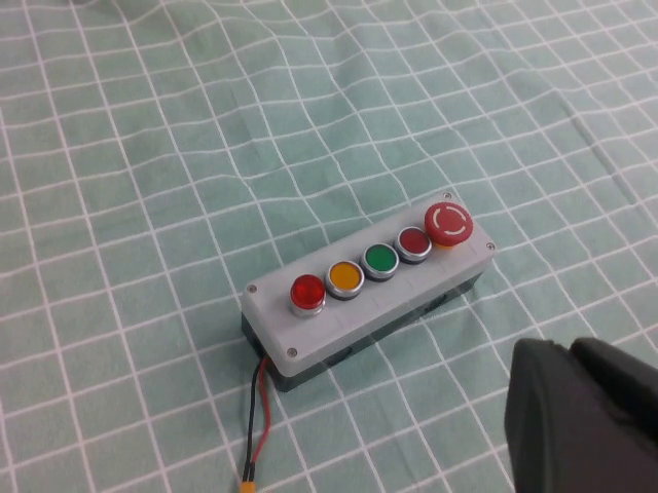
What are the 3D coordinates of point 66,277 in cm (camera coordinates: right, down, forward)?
(-21.1, 1.9, 51.7)

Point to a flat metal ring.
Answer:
(413, 241)

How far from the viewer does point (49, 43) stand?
0.653 metres

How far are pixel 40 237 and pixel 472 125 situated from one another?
440 mm

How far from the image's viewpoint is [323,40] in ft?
2.335

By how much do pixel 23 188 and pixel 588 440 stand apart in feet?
1.863

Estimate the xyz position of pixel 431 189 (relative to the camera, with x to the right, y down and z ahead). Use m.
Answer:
(0.107, -0.064, 0.613)

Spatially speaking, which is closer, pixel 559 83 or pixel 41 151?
pixel 41 151

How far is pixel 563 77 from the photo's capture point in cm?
72.9

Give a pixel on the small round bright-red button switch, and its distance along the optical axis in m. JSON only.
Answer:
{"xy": [306, 291], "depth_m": 0.441}

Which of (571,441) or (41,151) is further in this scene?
(41,151)

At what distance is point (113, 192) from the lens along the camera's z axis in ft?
1.860

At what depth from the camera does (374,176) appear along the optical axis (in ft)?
2.017

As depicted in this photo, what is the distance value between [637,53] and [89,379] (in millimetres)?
718

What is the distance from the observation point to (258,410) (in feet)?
1.572

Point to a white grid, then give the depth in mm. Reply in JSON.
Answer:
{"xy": [133, 184], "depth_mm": 574}

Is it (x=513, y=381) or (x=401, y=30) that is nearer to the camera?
(x=513, y=381)

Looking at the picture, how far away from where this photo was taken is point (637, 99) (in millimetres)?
723

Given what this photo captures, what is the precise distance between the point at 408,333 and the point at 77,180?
327 mm

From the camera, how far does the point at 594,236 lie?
1.992 ft
